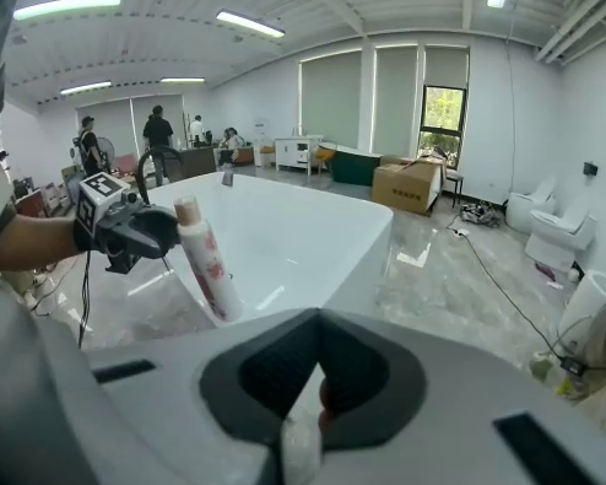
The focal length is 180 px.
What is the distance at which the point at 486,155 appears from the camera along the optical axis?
1820 mm

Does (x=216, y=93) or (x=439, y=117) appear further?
(x=216, y=93)

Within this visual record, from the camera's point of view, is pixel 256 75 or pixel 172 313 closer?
pixel 172 313

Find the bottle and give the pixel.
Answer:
(204,256)

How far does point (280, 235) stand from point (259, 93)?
180.17 inches

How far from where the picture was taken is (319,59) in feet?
8.787

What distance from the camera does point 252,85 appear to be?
3.742 m

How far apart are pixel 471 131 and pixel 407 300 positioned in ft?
9.669

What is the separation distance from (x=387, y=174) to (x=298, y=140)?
84.89 inches

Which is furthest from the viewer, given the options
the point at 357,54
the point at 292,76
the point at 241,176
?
the point at 292,76

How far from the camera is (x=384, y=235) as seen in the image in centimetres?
62.3

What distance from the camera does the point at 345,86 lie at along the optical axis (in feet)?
8.889

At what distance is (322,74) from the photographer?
2822 millimetres

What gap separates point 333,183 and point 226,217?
2.066 meters

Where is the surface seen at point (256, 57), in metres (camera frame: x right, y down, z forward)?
(-1.223, -4.241, 3.069)

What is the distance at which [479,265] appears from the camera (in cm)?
107.3

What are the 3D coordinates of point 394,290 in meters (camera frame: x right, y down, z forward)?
(0.543, 0.300, 1.028)

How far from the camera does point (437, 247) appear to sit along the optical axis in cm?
133.4
